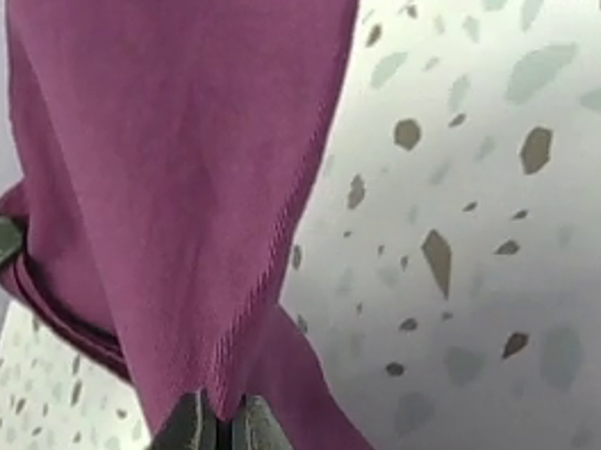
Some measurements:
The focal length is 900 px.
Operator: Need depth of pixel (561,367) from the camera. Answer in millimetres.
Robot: 327
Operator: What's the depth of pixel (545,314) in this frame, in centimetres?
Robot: 33.8
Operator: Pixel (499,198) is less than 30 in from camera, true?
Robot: Yes.
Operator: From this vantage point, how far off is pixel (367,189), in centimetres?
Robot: 43.4
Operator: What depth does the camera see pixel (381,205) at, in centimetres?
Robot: 42.4
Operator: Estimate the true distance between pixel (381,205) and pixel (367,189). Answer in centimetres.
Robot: 1.4
